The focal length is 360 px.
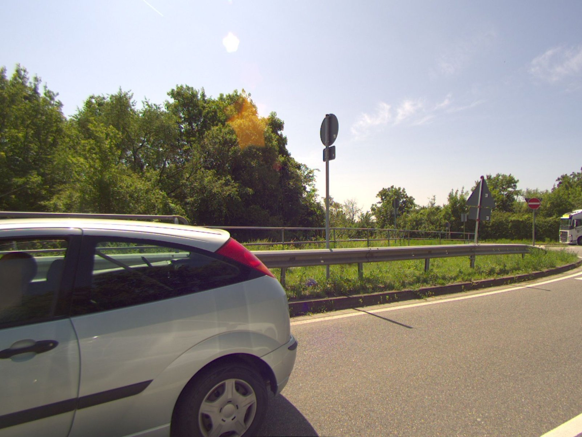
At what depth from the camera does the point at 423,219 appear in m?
55.7

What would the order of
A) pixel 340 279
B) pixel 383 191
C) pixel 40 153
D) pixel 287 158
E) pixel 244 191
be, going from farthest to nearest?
pixel 383 191 > pixel 287 158 > pixel 244 191 > pixel 40 153 > pixel 340 279

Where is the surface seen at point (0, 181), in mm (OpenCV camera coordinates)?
(-13410, -1643, 16645)

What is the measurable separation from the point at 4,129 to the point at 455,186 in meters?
50.5

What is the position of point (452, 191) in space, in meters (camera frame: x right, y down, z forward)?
(23.45, -3.75, 51.92)

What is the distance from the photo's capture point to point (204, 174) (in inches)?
824

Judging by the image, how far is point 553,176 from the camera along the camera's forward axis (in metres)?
53.9

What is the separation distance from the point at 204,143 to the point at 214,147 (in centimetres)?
148

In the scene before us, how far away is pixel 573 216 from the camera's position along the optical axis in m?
39.1

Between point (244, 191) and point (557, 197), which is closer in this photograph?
point (244, 191)

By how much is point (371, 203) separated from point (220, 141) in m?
48.2

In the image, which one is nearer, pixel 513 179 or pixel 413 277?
pixel 413 277

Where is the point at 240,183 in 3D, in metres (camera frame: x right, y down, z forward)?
(-2.95, -1.97, 21.13)

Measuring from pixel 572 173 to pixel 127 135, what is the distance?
59.1 m

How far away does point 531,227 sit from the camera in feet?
153

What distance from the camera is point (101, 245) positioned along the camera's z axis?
2134 millimetres

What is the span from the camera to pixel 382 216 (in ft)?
211

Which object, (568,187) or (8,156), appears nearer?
(8,156)

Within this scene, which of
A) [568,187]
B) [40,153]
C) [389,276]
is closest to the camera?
[389,276]

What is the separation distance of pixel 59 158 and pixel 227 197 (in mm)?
8689

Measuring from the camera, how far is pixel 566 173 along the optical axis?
55.7m

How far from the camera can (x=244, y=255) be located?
147 inches

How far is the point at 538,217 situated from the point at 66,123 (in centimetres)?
5222
